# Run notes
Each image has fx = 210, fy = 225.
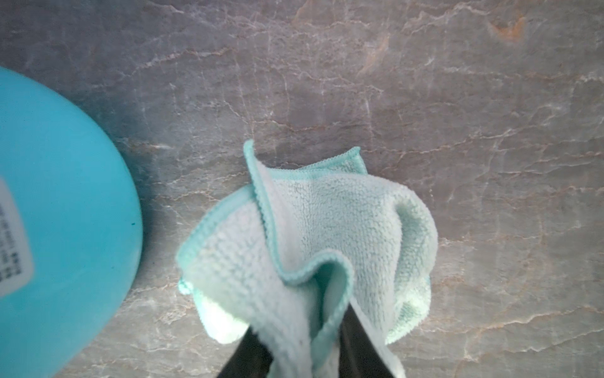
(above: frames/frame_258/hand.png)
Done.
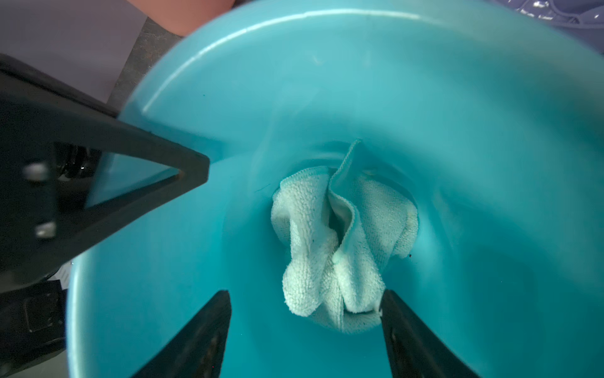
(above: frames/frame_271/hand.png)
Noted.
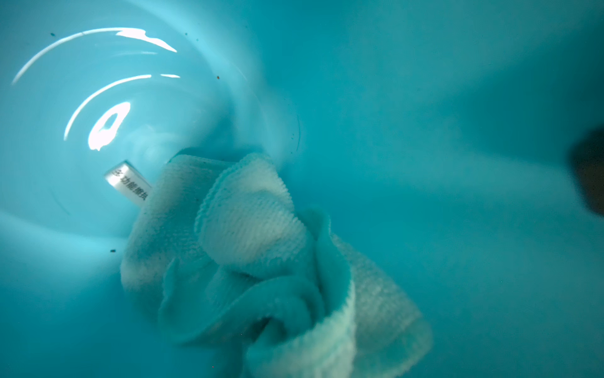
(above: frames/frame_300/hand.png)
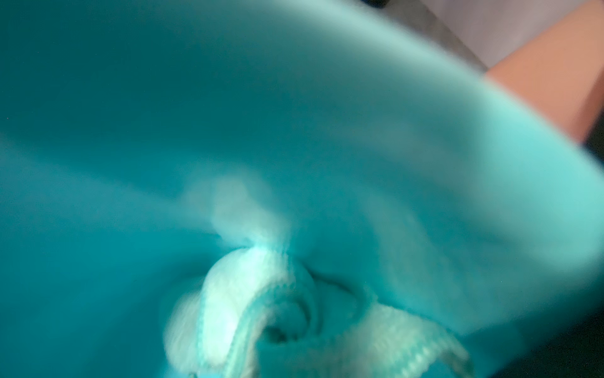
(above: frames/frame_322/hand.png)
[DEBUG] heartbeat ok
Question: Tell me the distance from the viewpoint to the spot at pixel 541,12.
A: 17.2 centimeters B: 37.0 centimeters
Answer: B

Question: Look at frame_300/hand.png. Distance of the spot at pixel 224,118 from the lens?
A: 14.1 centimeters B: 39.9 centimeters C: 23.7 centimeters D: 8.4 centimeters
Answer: A

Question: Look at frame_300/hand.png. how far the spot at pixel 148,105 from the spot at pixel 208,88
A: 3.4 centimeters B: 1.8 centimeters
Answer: A

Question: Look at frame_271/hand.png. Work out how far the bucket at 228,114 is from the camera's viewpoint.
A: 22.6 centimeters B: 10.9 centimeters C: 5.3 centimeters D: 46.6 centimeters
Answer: B

